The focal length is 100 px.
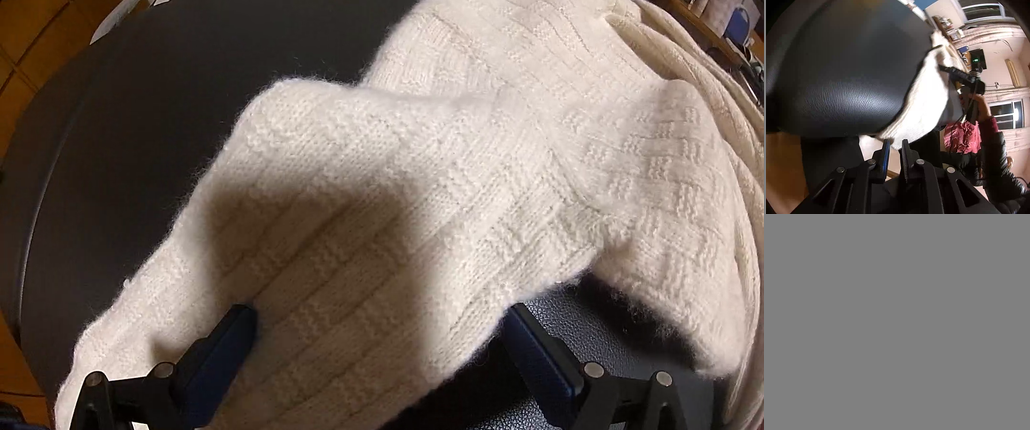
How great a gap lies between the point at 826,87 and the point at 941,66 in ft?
1.043

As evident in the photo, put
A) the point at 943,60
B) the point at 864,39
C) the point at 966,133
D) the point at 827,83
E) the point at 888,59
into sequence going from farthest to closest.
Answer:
the point at 966,133
the point at 943,60
the point at 888,59
the point at 864,39
the point at 827,83

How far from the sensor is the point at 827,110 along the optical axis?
0.316 ft

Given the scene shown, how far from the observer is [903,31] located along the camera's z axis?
0.203 m

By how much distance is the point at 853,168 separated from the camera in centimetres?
6.6

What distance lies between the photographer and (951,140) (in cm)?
96.3

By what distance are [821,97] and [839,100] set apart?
2.3cm

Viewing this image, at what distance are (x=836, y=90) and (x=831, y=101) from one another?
1.6cm

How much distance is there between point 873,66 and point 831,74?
6.4 centimetres

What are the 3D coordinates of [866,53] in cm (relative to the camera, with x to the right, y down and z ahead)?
(-4.5, -9.5, 13.2)

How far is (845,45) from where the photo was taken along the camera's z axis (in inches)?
4.21

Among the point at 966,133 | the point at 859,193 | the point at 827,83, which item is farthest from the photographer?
the point at 966,133

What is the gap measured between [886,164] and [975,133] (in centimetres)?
121.9

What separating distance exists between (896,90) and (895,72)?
0.109 feet

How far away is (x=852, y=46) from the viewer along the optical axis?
11.5cm

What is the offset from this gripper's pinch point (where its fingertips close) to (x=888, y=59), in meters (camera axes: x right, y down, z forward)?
(-0.013, -0.132, 0.029)

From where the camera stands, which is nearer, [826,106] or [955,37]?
[826,106]

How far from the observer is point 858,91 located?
4.82 inches

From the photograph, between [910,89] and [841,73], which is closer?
[841,73]

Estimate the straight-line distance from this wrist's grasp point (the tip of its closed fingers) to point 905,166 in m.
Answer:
0.059

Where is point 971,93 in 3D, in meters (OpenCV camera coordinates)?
(0.256, -0.073, 0.272)

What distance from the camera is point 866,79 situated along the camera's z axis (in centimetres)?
13.0

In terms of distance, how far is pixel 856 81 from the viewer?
12.0 cm

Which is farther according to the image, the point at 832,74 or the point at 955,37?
the point at 955,37

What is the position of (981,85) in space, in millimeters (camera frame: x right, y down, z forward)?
(272, -95, 230)

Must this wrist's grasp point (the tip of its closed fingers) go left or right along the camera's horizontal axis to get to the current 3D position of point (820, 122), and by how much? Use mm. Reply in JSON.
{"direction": "left", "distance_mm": 86}

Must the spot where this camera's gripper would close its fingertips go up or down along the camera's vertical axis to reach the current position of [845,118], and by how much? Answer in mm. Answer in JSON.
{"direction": "up", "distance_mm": 30}
